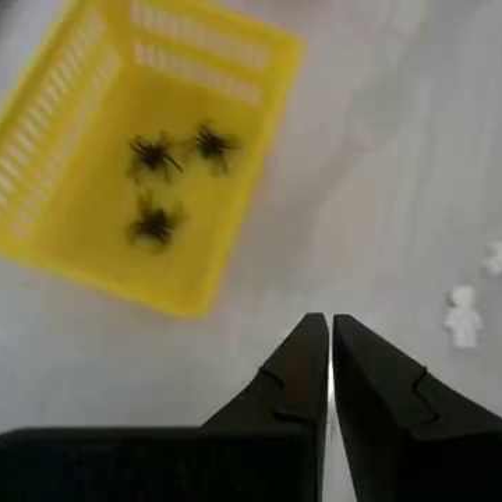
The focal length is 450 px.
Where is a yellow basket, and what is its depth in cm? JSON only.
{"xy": [151, 67], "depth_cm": 26.3}
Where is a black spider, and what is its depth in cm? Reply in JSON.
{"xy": [212, 144], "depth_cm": 25.9}
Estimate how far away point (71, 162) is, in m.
0.24
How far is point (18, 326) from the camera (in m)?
0.22
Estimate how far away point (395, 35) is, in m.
0.31
